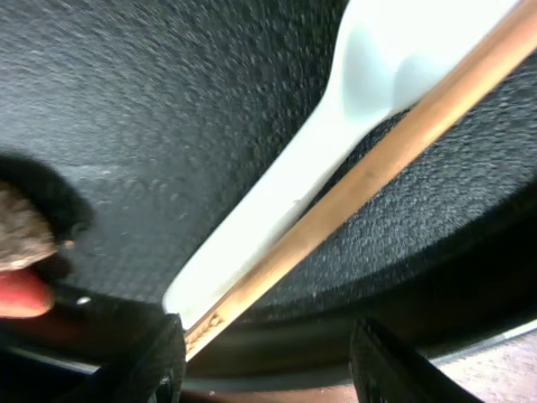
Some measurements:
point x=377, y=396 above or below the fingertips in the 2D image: below
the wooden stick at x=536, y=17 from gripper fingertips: 88 millimetres
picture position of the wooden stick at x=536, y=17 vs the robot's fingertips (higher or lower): higher
